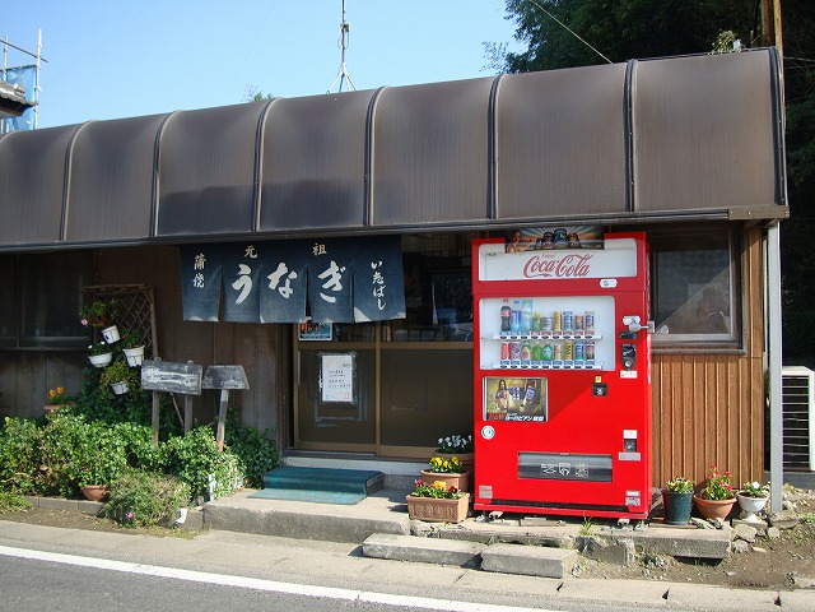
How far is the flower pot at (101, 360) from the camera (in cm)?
1062.5
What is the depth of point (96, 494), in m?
9.344
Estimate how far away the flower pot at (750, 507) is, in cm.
749.0
